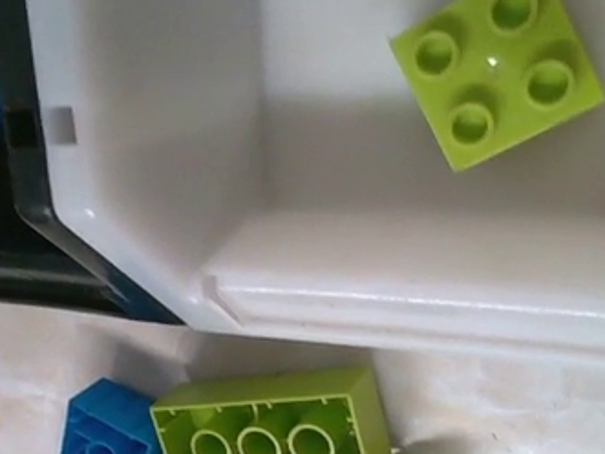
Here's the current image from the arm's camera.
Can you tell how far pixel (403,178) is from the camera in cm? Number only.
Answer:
18.7
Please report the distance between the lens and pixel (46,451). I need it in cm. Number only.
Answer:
25.9
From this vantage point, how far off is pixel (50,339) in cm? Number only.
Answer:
24.5
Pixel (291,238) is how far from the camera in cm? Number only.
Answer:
17.9
